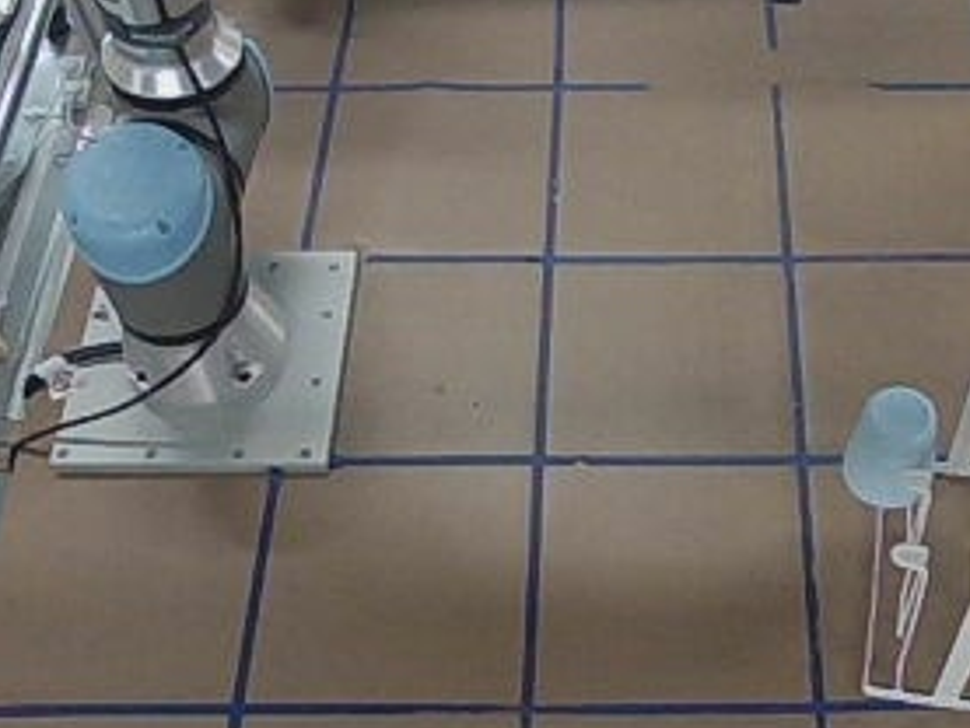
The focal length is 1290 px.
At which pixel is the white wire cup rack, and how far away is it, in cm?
(950, 565), 111.6 cm
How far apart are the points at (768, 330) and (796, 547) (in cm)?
24.2
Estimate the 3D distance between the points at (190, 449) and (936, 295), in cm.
72.3
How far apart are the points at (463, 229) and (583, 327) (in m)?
0.178
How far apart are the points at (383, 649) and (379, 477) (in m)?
0.173
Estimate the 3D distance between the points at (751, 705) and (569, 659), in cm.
15.7
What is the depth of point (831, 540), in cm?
113.9
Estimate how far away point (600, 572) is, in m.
1.125
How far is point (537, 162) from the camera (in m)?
1.364
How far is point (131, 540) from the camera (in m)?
1.142
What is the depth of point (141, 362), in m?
1.170
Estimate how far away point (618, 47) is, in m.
1.450
